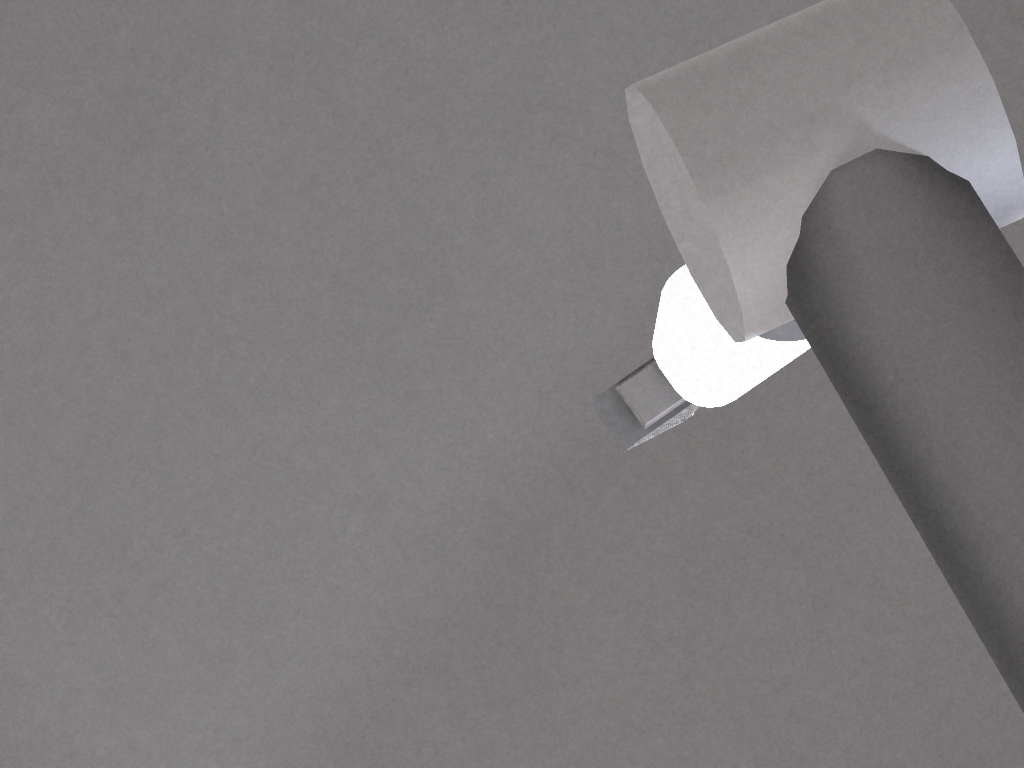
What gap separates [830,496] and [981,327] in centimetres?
122.0

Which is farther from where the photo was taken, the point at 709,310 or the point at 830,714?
the point at 830,714

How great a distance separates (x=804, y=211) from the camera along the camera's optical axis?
0.747 m

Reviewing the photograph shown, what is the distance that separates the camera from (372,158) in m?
1.978

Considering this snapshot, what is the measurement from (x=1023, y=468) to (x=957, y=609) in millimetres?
1232

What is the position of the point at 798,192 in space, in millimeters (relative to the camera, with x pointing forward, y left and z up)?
(746, -61, 41)

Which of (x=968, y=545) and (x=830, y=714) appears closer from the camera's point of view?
(x=968, y=545)

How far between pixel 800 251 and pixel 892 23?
5.4 cm

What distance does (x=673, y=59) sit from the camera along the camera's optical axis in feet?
6.528

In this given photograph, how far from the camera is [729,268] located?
0.747 metres

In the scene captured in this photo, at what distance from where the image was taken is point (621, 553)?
192.9 centimetres

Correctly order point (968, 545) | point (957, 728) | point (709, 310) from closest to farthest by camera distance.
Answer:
point (968, 545) → point (709, 310) → point (957, 728)

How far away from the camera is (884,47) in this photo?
751mm

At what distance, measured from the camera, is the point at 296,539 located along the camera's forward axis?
1932 mm

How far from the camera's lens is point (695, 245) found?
0.778m

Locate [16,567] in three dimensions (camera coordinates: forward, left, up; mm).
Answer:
(1929, 272, -101)

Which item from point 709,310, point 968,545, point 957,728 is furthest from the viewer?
point 957,728

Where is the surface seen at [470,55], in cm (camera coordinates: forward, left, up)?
(199.1, 2.4, 18.6)

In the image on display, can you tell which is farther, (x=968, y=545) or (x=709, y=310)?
(x=709, y=310)

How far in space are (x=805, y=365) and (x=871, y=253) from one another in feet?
4.002

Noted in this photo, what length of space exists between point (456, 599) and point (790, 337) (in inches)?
41.59

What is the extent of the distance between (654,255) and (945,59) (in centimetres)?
121.6

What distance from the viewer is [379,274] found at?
6.443 ft
